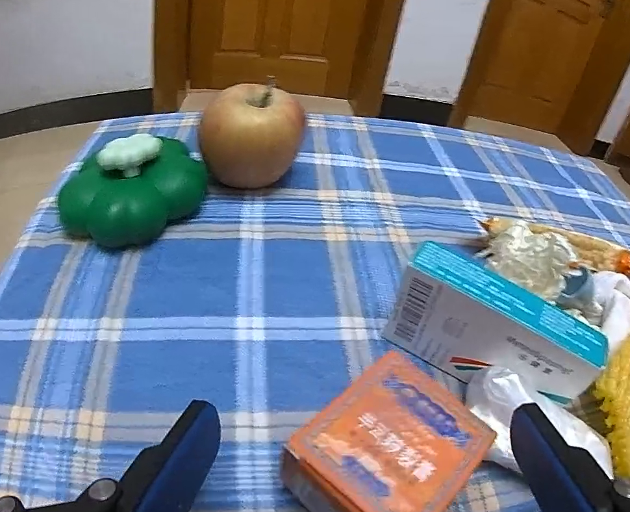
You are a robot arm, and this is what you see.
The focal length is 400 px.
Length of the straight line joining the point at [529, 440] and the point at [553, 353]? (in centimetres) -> 5.4
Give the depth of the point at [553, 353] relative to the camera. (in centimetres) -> 12.6
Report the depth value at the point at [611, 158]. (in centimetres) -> 194.5
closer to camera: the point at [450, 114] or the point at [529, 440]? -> point at [529, 440]
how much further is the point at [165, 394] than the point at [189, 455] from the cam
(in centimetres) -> 5.9
